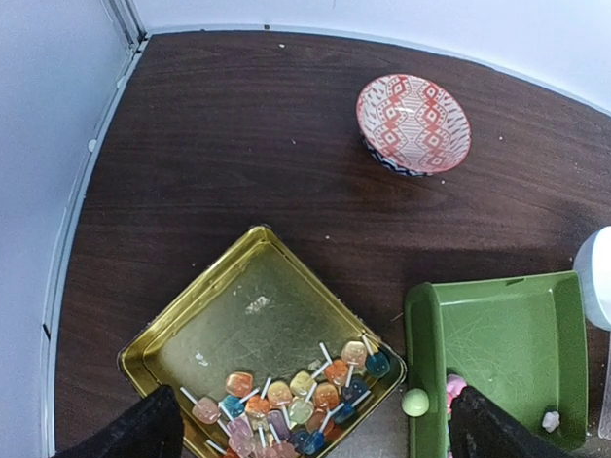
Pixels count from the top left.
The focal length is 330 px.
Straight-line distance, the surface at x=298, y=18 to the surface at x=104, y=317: 45.5 centimeters.
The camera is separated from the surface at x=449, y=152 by 30.9 centimeters.
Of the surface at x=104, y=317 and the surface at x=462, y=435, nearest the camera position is the surface at x=462, y=435.
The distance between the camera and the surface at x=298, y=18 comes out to 41.1 centimeters.
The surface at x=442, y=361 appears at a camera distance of 21.5 centimeters.
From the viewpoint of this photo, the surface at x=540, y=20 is 31.9 centimeters away.
